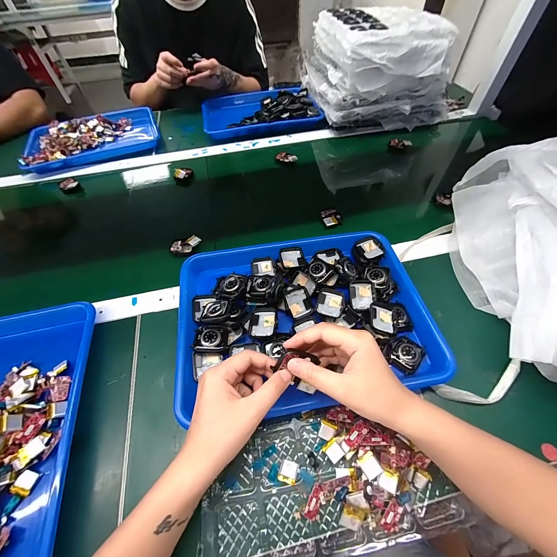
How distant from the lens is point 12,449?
29.2 cm

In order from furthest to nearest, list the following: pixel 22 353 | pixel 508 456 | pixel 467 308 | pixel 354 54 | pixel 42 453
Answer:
pixel 354 54, pixel 22 353, pixel 467 308, pixel 42 453, pixel 508 456

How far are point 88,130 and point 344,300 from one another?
876 mm

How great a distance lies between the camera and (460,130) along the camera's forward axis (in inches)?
30.76

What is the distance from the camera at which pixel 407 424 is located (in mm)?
235

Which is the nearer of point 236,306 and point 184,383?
point 184,383

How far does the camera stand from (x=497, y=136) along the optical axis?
102.0 cm

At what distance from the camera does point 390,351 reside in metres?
0.34

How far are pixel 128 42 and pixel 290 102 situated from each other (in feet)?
1.94

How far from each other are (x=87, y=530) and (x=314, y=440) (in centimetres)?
24.6

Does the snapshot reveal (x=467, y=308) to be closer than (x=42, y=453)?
No

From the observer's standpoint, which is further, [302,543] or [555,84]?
[555,84]

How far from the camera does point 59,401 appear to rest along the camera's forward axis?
32.1 cm

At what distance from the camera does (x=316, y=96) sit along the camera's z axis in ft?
2.41

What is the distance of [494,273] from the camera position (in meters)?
0.38

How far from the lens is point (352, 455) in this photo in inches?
11.11

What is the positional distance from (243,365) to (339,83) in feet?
2.32

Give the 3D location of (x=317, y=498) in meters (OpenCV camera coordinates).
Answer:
(0.039, 0.219, 0.265)

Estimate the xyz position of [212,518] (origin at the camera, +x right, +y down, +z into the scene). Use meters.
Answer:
(-0.064, 0.233, 0.259)

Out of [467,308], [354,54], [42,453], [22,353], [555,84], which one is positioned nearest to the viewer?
[42,453]

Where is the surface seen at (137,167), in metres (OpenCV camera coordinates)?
(-0.348, -0.273, 0.657)

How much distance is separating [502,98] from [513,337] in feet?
3.59

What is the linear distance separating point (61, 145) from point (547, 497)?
107.2 cm
